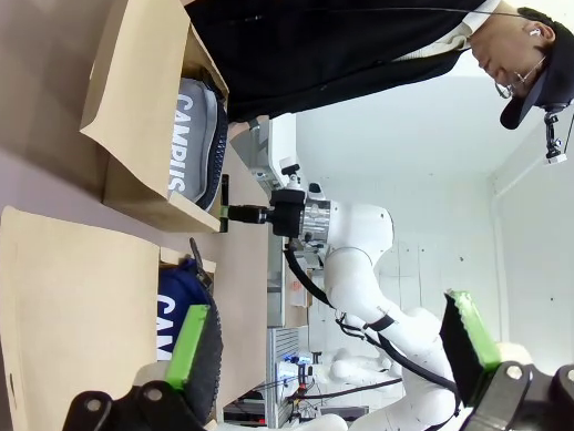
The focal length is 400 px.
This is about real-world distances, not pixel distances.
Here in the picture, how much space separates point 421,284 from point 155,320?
3.756 meters

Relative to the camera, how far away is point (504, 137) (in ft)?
10.675

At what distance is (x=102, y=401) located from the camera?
3.66 inches

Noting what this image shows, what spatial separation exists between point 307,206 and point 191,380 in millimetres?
668

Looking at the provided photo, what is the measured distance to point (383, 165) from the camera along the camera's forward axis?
4.023 metres

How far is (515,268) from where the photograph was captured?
3222 mm

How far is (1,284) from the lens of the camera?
0.204 meters

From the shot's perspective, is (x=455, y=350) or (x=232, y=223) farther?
(x=232, y=223)

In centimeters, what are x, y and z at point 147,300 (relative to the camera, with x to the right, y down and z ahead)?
(-13.6, 8.3, 37.0)

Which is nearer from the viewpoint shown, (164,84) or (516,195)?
(164,84)

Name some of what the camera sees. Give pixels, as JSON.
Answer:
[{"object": "grey pouch", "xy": [194, 143]}]

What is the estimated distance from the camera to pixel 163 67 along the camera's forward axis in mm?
384

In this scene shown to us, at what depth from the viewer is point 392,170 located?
408.3 cm

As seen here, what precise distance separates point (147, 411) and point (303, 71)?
2.251 feet

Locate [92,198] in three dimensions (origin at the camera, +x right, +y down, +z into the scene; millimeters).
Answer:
(-220, -18, 418)

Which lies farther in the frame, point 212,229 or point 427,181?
point 427,181

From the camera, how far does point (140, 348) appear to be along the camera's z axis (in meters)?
0.346
